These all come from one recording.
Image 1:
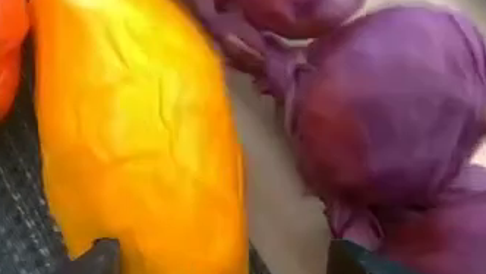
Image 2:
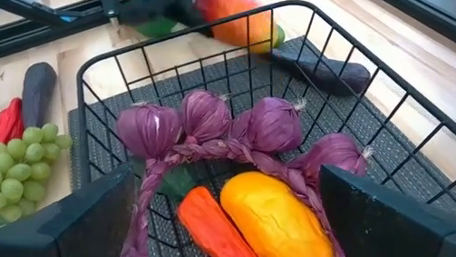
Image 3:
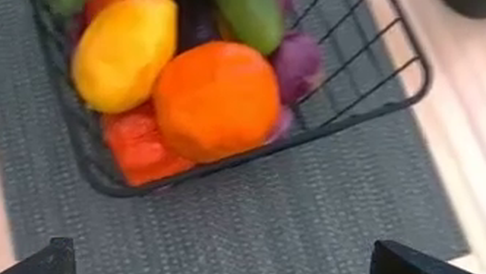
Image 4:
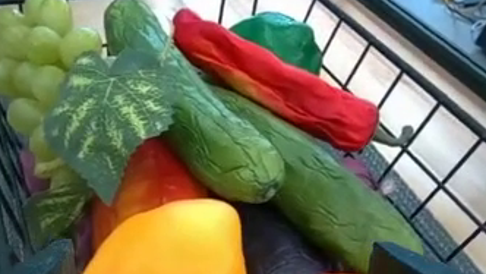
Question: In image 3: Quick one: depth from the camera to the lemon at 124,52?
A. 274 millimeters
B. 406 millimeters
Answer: A. 274 millimeters

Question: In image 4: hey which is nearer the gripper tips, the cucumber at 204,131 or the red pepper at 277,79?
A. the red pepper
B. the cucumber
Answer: B. the cucumber

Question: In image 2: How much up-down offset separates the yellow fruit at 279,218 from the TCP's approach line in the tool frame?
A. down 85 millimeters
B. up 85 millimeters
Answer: A. down 85 millimeters

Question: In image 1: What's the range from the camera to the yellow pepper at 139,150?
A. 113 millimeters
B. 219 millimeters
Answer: A. 113 millimeters

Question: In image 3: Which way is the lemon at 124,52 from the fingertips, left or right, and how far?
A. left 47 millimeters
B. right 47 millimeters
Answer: A. left 47 millimeters

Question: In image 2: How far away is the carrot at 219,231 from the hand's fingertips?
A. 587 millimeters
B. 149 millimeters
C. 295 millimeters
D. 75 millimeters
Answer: B. 149 millimeters

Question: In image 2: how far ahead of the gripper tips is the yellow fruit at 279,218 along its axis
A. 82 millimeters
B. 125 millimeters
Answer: A. 82 millimeters

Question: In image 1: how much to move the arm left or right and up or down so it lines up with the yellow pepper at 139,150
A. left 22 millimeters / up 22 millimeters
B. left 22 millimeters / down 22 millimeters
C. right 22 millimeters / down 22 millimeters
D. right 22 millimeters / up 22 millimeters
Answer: A. left 22 millimeters / up 22 millimeters

